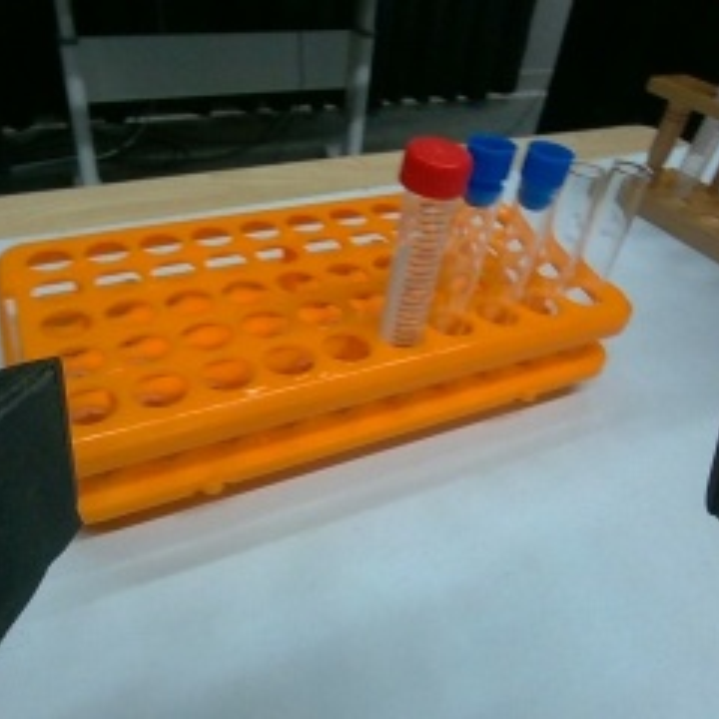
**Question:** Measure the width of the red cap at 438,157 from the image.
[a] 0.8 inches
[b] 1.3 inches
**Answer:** [a]

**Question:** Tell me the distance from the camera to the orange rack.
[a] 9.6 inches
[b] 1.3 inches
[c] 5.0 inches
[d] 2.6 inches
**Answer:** [a]

